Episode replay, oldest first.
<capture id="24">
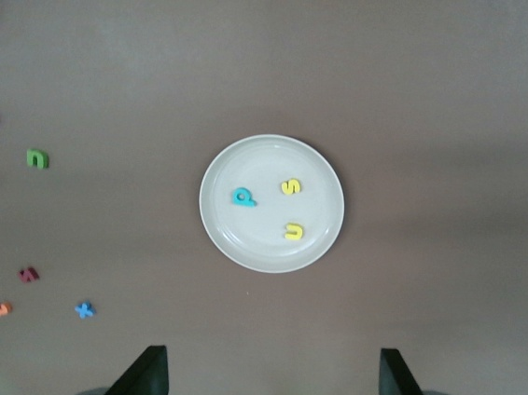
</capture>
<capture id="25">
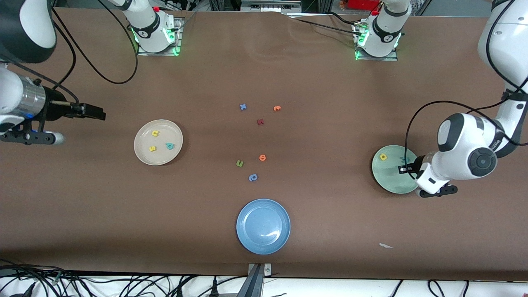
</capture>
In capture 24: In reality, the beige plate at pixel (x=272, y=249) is 20.0 cm wide.
